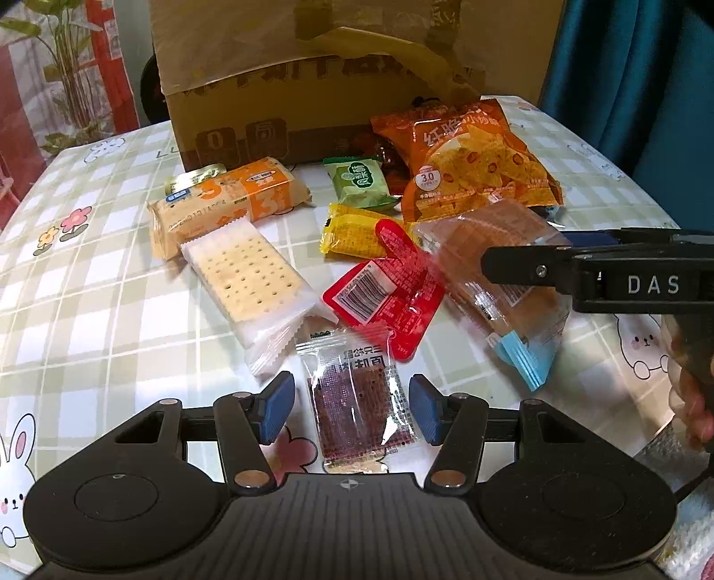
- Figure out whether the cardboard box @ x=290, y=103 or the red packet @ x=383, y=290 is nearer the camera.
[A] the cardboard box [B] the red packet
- [B]
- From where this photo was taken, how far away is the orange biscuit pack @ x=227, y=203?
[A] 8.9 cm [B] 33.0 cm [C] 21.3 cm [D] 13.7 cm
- [C]
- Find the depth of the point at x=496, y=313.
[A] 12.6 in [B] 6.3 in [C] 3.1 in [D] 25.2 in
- [B]
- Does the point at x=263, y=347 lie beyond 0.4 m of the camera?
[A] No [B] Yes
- [A]
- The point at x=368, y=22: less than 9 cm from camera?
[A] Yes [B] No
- [B]
